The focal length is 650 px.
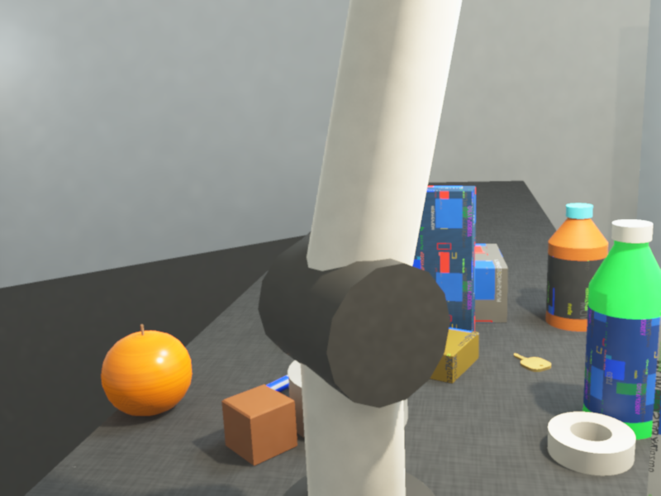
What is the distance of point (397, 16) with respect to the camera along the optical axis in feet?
1.11

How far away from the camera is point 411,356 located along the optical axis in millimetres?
357

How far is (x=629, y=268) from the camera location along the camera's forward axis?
51.8 cm

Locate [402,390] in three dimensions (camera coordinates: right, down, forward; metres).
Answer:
(0.040, 0.079, 0.359)

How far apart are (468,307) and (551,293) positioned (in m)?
0.12

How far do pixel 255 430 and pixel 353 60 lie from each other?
309 mm

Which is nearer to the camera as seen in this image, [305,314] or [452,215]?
[305,314]

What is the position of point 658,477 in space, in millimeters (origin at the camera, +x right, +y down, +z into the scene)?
(145, 101, 285)

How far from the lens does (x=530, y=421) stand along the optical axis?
0.58 meters

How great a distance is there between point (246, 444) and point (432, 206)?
13.49 inches

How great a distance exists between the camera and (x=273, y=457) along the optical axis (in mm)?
537

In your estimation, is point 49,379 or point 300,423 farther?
point 49,379

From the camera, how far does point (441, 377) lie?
0.66m

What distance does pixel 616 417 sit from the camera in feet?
1.77

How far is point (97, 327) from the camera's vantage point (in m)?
2.77

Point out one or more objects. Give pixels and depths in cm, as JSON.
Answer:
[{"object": "bottle", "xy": [573, 268], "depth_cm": 76.6}, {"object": "cube", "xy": [259, 424], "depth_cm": 52.2}, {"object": "key", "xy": [534, 364], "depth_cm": 68.6}]

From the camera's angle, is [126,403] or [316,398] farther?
[126,403]

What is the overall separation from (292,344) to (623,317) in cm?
29.7
